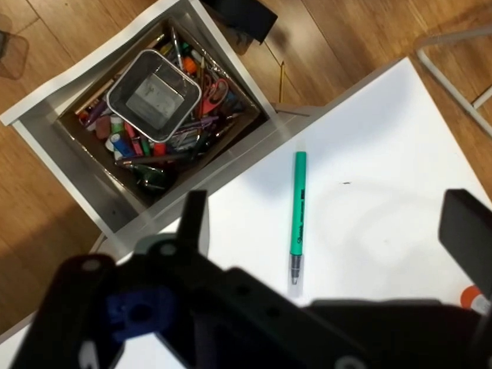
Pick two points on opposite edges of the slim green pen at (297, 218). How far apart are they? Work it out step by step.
Actual size ≈ 12.4 cm
Opposite edges: (295, 284), (300, 152)
Size in pixels = √((300 - 295)² + (284 - 152)²) = 132 px
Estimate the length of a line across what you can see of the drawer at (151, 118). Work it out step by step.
Actual size ≈ 31.7 cm
Opposite edges: (62, 184), (236, 56)
Size in pixels = √((236 - 62)² + (184 - 56)²) = 216 px
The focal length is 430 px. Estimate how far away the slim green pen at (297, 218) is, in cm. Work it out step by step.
Depth = focal length × actual size / size in pixels = 430 × 12.4 / 132 = 40.4 cm
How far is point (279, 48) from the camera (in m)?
1.10
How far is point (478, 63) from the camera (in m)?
1.16
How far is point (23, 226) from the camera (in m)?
1.08
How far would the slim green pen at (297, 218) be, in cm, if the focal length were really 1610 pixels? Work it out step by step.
Depth = focal length × actual size / size in pixels = 1610 × 12.4 / 132 = 151.2 cm
